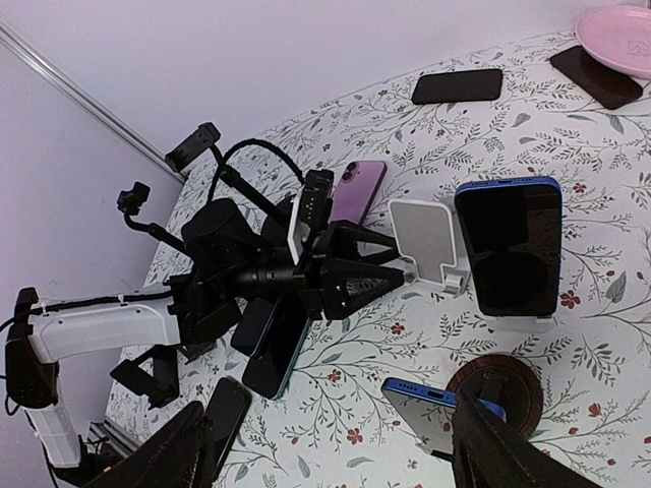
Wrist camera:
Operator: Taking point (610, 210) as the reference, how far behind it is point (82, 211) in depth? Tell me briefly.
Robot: Roughly 44.9 centimeters farther from the camera.
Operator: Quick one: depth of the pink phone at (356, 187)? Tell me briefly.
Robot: Around 48.7 centimeters.
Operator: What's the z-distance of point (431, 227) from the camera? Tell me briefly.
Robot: That's 29.8 centimeters.
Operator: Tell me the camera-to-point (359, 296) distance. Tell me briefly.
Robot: Depth: 34.4 centimeters.
